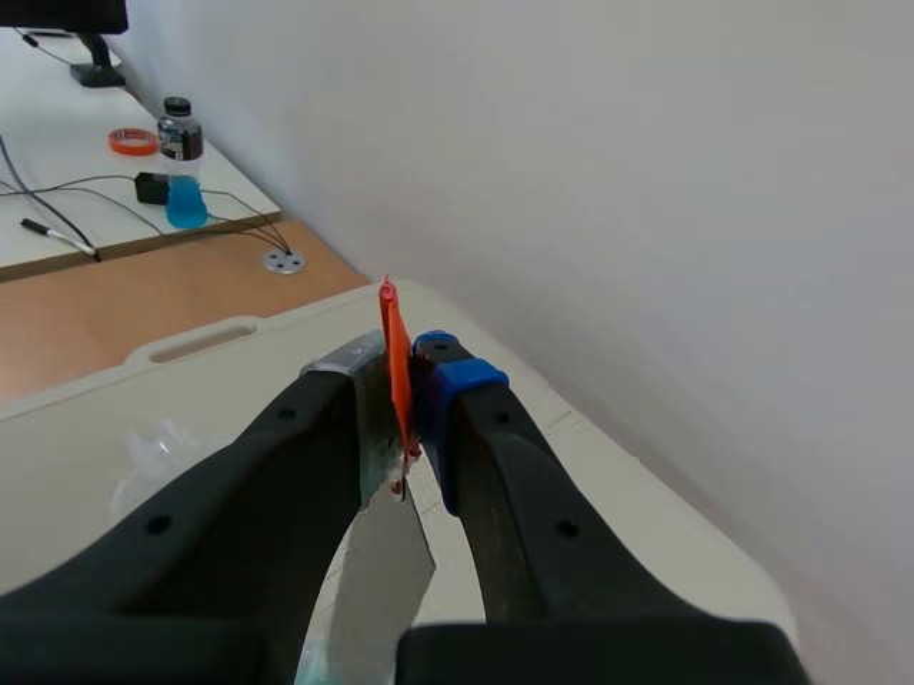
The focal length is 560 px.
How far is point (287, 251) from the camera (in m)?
1.046
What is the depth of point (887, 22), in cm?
43.3
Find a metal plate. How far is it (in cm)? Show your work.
Pixel: (280, 263)
Opposite edges: (263, 261), (304, 261)
Size in pixels = 304 - 263 = 41 px
Real size ≈ 7.3 cm
Distance from the camera = focal length * real size / size in pixels = 560 * 7.3 / 41 = 99.7 cm
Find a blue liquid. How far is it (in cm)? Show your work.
Pixel: (186, 210)
Opposite edges: (182, 176), (188, 227)
Size in pixels = sqrt((188 - 182)^2 + (227 - 176)^2) = 51 px
Real size ≈ 9.0 cm
Distance from the camera = focal length * real size / size in pixels = 560 * 9.0 / 51 = 98.8 cm
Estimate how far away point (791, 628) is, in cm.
46.5
